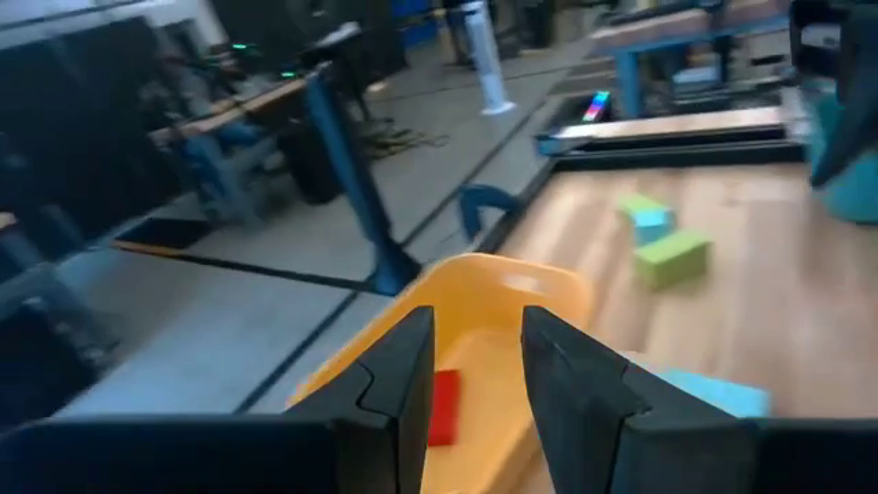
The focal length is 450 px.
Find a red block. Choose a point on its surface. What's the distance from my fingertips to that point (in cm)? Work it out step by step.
Where the fingertips would meet: pixel (483, 328), depth ≈ 11.0 cm
Red block: pixel (442, 406), depth ≈ 34.3 cm
Forward = object depth - fingertip depth = 34.3 - 11.0 = 23.3 cm
Right of the fingertips ≈ -1.0 cm
Down from the fingertips ≈ 10.1 cm
Distance = √(forward² + right² + down²) = √(23.3² + (-1.0)² + 10.1²) = 25.4 cm
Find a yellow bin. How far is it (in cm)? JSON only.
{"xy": [467, 323], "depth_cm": 41.0}
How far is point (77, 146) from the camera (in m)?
3.600
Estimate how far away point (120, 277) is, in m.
3.413
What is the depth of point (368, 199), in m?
1.897
